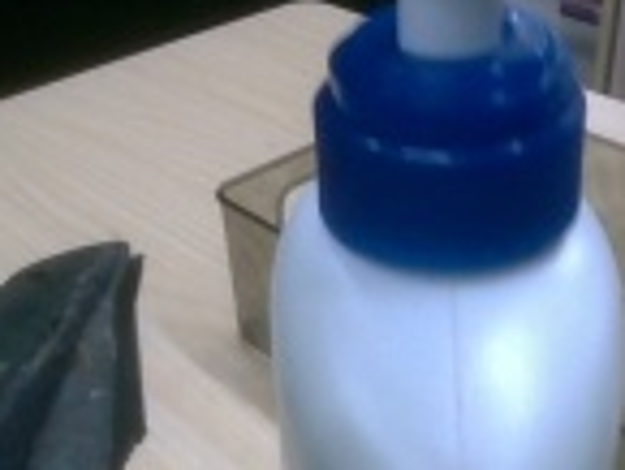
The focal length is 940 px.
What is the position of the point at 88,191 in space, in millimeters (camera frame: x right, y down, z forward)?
(-129, -25, 555)

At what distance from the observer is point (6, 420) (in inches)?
2.87

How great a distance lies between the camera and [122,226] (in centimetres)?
52.0

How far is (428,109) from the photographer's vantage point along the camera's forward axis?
0.11 m

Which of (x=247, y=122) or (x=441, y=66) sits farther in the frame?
(x=247, y=122)

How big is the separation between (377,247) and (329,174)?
0.038ft

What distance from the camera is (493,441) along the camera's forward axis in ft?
0.35

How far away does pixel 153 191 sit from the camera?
55.1cm

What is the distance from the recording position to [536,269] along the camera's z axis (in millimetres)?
120

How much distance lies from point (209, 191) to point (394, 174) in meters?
0.44

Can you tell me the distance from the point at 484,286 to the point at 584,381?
0.056 ft

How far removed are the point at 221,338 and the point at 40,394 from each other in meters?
0.36

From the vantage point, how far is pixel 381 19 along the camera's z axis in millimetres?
124

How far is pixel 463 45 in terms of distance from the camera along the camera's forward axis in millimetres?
112

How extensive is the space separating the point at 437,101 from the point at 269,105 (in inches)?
21.00

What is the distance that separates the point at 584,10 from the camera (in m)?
2.33

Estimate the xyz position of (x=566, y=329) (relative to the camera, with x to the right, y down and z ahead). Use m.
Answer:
(0.033, 0.012, 0.118)

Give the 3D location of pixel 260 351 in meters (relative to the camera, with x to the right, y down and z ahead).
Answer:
(-0.022, 0.052, 0.426)
